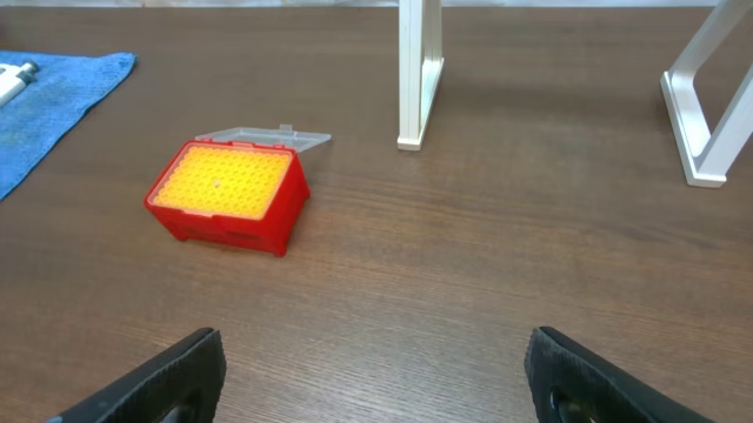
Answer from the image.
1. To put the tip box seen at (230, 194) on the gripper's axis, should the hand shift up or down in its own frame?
down
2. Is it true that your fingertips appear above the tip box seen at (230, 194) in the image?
no
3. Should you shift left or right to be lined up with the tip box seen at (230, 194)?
left
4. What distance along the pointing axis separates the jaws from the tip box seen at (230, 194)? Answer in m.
0.233
